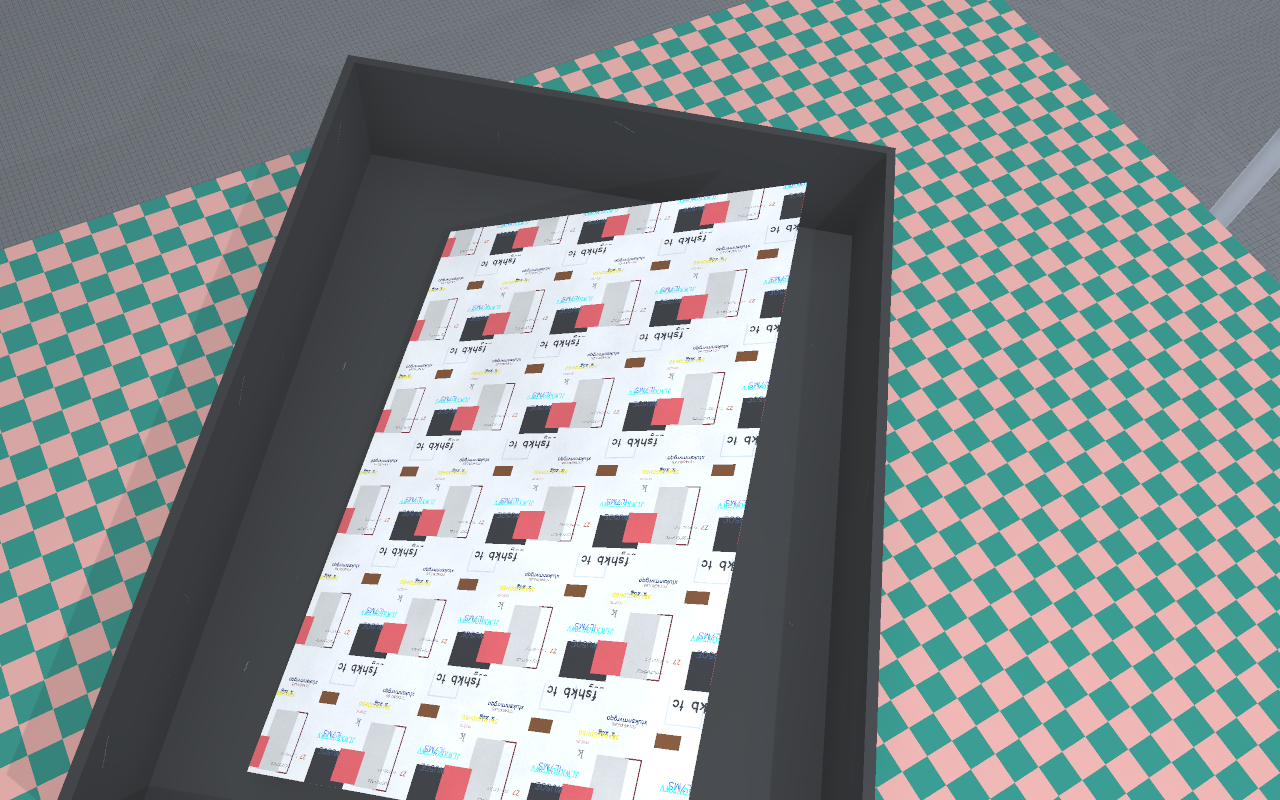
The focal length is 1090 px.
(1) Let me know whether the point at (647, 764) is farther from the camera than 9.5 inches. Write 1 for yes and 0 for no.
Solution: 1
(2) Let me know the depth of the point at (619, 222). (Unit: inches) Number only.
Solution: 21.7
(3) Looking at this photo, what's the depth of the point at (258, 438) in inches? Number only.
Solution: 20.9
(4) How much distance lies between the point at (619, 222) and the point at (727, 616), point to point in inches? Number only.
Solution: 8.0
